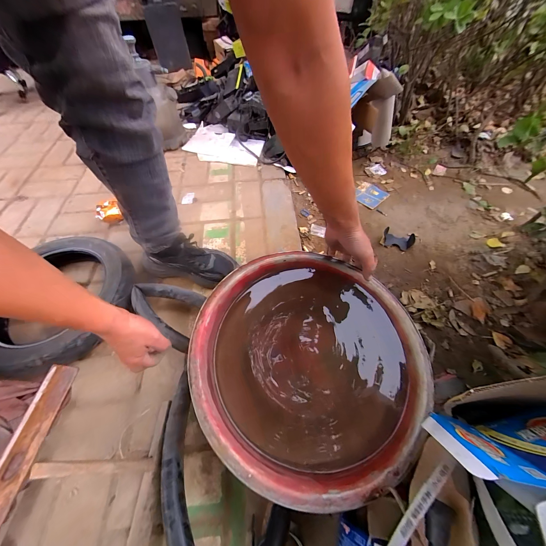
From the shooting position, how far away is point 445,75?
1.124 metres

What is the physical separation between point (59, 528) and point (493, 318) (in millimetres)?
938

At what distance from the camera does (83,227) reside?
0.771 metres

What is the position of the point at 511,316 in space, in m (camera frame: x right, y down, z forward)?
(0.571, 0.104, 0.556)

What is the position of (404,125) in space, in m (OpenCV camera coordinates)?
(0.591, -0.661, 1.046)

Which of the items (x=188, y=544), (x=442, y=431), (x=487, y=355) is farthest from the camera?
(x=487, y=355)

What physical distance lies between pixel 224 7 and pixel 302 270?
5.801 ft

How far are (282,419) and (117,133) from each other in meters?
0.558

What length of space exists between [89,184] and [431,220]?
1.247m

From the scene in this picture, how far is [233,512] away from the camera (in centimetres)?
38.3

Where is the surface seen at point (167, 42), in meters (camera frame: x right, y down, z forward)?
(-0.616, -1.345, 1.360)

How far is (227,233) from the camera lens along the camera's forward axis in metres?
0.722

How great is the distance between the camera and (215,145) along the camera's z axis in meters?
0.958

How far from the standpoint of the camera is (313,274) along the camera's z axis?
1.719ft

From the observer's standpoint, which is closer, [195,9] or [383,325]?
[383,325]

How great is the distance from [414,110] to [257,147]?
2.567 feet

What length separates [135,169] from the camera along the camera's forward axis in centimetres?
40.6

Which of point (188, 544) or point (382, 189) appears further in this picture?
point (382, 189)

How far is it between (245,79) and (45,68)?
41.33 inches

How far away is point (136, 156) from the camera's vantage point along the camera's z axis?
0.386m

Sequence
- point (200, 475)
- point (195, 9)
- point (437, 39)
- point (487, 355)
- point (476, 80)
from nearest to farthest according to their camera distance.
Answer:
point (200, 475) < point (487, 355) < point (437, 39) < point (476, 80) < point (195, 9)

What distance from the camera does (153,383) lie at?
0.509 m

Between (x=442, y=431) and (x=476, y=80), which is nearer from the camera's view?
(x=442, y=431)
